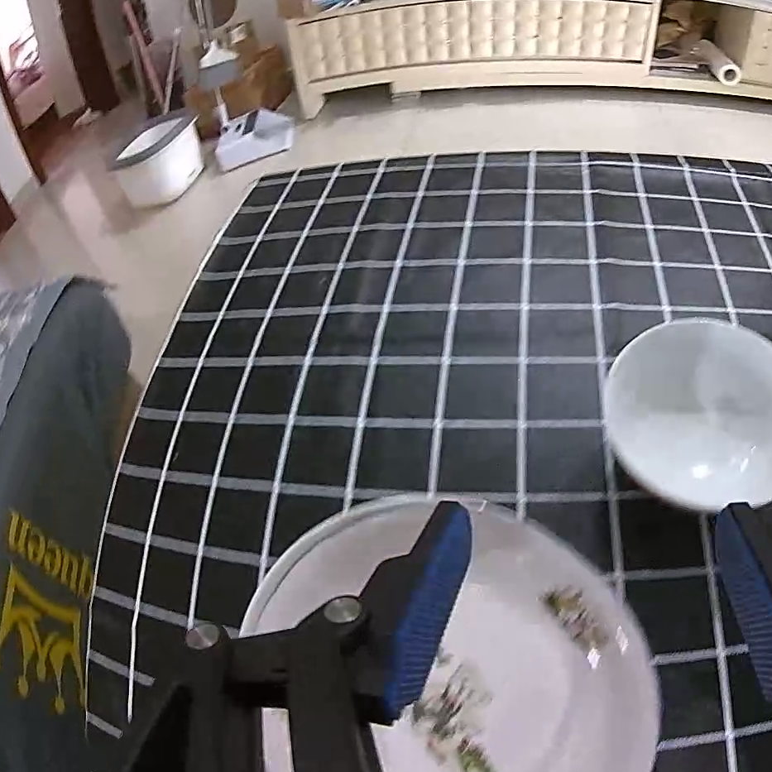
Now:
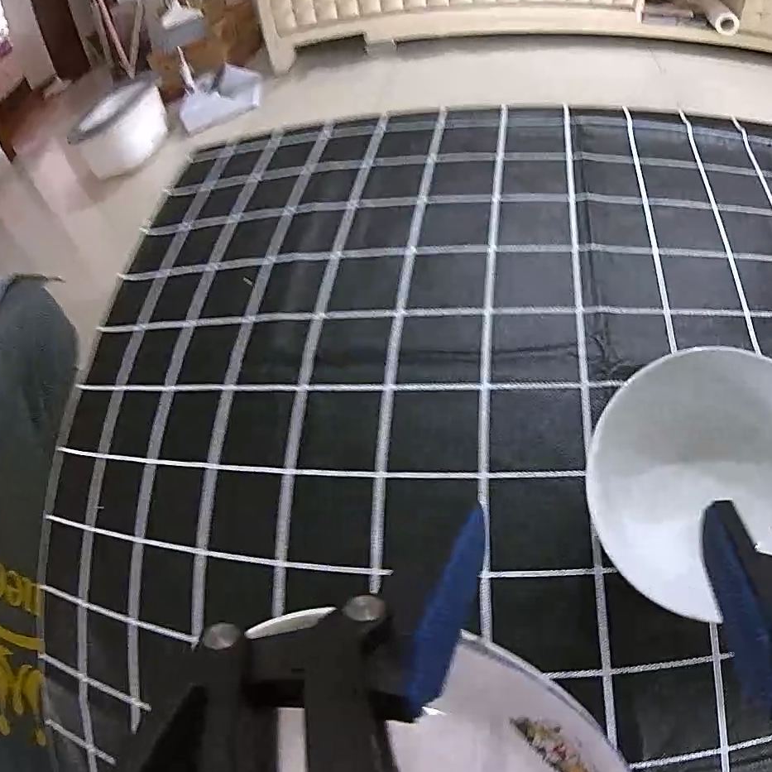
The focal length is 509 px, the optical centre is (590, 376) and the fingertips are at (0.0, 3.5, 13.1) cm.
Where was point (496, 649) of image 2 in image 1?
[530, 530]
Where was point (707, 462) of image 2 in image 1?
[695, 412]
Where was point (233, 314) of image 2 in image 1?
[307, 306]
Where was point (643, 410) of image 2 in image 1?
[643, 370]
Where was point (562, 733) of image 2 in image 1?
[584, 598]
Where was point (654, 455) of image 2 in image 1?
[652, 405]
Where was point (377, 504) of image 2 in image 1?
[435, 447]
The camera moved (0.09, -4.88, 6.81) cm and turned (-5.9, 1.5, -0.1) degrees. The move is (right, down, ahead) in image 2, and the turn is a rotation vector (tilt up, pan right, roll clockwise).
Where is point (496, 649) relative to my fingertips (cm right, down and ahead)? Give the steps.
In image 1: (530, 530)
Lens distortion: too large to triangulate
Depth ≈ 15.4 cm
Right of the camera ≈ -3.2 cm
Down from the camera ≈ 9.3 cm
From the fingertips = (right, down, depth) - fingertips = (-3.2, 9.3, 15.4) - (0.0, 3.5, 13.1) = (-3.2, 5.8, 2.3) cm
Between the fingers? no
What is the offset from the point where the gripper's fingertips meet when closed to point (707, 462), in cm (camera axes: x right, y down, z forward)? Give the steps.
In image 1: (695, 412)
Lens distortion: small
Without the rotation = (695, 412) rotated by (5.9, -1.5, 0.1) degrees = (681, 360)
Parallax in y = 360 - 462 = -102 px
Pixels from centre = 360 - 376 = -16 px
Depth = (focal length × move down - pixels from centre × move ahead) / parallax = (509 × (-4.88) - (-16) × 6.81) / (-102) = (-2483.92 - (-108.96)) / (-102) = -2374.96 / (-102) = 23.3 cm
Right of the camera ≈ 5.5 cm
Down from the camera ≈ 4.0 cm
From the fingertips = (right, down, depth) - fingertips = (5.5, 4.0, 23.3) - (0.0, 3.5, 13.1) = (5.5, 0.5, 10.2) cm
Between the fingers? no
